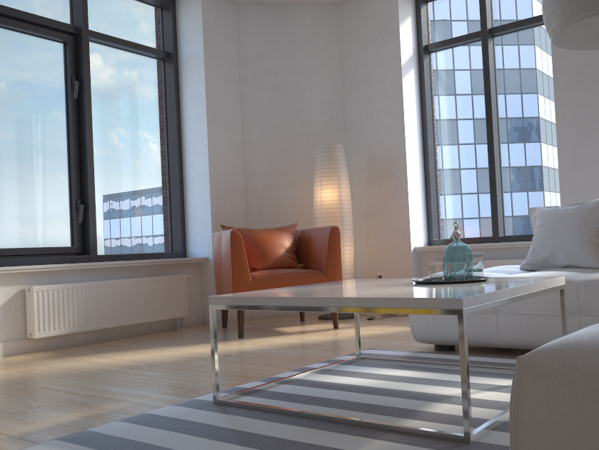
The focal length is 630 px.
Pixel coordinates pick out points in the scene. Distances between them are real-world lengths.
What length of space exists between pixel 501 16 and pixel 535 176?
4.79ft

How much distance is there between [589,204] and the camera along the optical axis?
12.4ft

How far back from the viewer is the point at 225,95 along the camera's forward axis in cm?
586

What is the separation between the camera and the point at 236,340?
449cm

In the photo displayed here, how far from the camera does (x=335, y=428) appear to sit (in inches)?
82.9

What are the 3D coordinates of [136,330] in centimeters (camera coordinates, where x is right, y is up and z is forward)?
(-131, -85, 506)

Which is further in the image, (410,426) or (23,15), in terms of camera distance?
(23,15)

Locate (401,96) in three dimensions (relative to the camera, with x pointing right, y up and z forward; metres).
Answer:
(0.92, 1.16, 5.75)

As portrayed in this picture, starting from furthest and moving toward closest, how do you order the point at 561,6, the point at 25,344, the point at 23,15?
the point at 23,15 → the point at 25,344 → the point at 561,6

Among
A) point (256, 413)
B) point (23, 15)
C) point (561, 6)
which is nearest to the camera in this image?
point (256, 413)

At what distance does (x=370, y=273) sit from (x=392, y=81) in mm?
1788

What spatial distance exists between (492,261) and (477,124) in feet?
4.34

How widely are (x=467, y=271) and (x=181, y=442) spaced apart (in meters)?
1.39

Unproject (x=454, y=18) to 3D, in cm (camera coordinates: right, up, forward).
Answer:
(144, 192, 594)

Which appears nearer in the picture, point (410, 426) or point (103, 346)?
point (410, 426)

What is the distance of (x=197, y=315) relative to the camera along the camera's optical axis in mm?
5586

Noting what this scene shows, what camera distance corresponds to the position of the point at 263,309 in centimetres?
238

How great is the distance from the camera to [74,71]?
5.10 meters

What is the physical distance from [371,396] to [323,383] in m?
0.35

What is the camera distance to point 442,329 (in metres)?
3.51

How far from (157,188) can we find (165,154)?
341 millimetres

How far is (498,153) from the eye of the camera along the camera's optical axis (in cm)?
565

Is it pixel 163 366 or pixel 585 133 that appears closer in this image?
pixel 163 366
